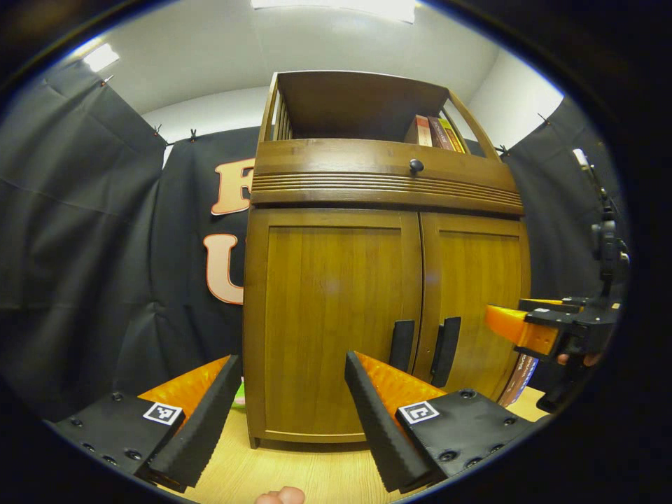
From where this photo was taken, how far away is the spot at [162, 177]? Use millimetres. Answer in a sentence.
Seen from the camera, the spot at [162, 177] lies at a depth of 839 millimetres.
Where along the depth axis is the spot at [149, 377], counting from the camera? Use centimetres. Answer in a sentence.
The spot at [149, 377] sits 56.5 centimetres from the camera.
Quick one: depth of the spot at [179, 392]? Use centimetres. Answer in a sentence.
The estimated depth of the spot at [179, 392] from the camera is 7.0 centimetres.
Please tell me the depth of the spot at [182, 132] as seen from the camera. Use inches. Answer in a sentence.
The spot at [182, 132] has a depth from the camera of 38.1 inches.
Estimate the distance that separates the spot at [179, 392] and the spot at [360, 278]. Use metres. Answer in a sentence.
The straight-line distance between the spot at [179, 392] and the spot at [360, 278] is 0.294 metres.
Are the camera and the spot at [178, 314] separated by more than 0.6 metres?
yes
